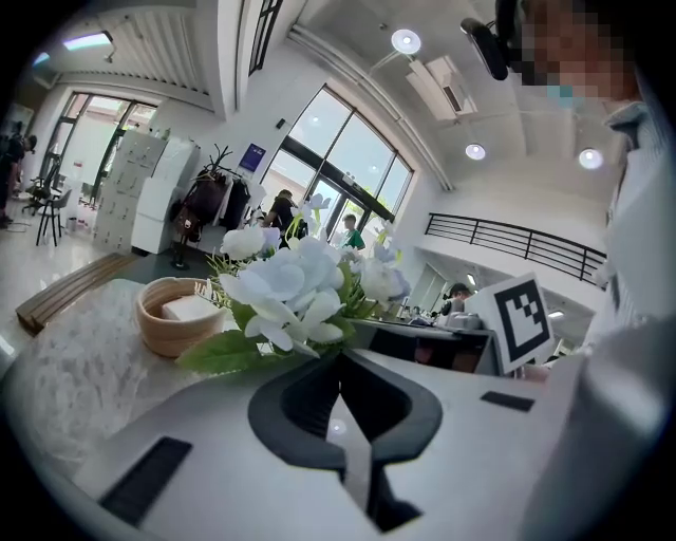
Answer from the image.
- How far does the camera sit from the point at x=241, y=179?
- around 2.16 m
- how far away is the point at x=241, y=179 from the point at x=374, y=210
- around 3.21 m
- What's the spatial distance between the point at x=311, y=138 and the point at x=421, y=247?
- around 4.40 m
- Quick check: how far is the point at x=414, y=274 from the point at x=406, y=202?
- around 2.56 m
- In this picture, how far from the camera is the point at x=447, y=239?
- around 4.28 m
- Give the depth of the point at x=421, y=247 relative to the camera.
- around 4.83 m
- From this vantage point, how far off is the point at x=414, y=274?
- around 5.44 m
